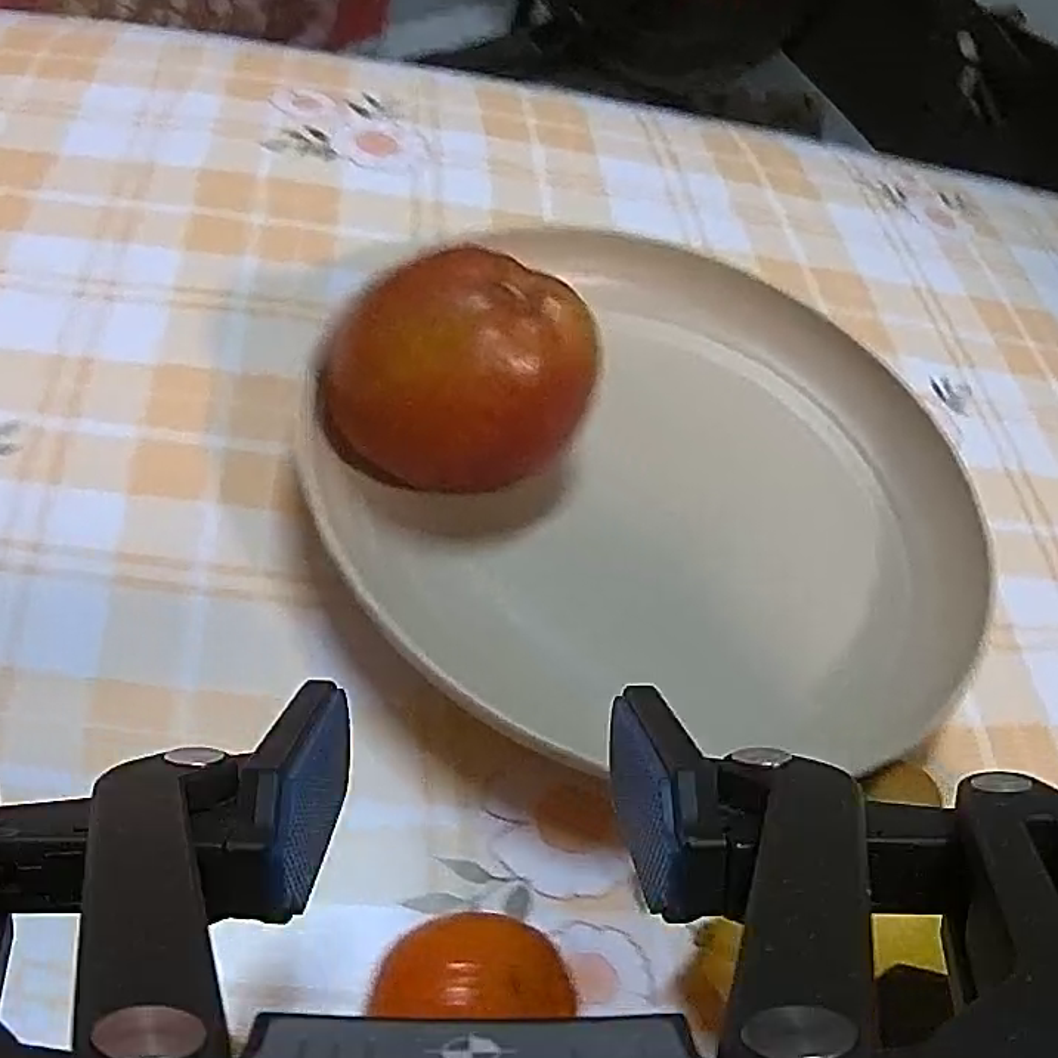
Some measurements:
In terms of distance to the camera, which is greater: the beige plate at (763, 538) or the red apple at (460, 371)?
beige plate
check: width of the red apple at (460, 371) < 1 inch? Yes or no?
No.
